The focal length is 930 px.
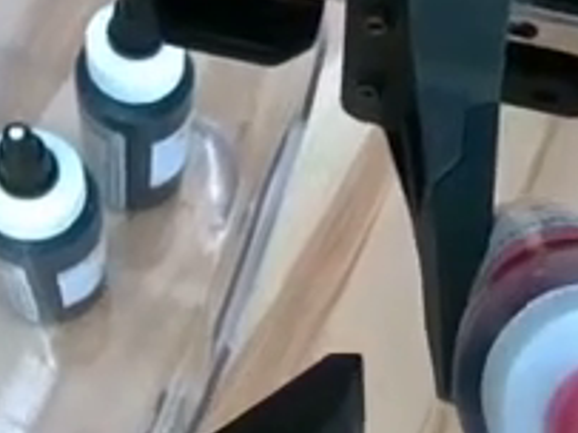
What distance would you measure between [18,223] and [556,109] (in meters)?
0.14

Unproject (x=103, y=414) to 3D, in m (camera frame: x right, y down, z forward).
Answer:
(-0.062, 0.069, 0.339)

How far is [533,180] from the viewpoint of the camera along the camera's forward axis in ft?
1.28

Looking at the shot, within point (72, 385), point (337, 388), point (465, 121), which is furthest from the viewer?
point (72, 385)

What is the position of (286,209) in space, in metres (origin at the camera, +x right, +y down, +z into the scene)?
(0.001, -0.003, 0.374)

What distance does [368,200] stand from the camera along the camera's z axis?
1.247 ft

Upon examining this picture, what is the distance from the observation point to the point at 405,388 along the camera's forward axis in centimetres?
35.4

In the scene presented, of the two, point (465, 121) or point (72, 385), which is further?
point (72, 385)

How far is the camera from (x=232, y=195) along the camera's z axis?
373 mm

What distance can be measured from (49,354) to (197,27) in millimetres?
168

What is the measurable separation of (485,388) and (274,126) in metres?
0.28

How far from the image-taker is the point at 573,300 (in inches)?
4.04

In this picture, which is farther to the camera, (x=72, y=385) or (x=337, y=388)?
(x=72, y=385)

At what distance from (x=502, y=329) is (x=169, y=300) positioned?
25.5 centimetres

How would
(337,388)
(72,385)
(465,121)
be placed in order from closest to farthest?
(337,388)
(465,121)
(72,385)

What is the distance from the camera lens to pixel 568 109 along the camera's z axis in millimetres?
209

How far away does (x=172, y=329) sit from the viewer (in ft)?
1.16

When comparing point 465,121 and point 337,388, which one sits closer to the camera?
point 337,388

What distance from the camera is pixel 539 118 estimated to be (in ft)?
1.33

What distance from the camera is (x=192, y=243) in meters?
0.36

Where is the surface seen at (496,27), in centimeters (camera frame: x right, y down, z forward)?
(3.9, -3.5, 16.8)

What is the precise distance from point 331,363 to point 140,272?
26.1cm

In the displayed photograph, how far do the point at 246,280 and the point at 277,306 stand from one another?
0.050ft
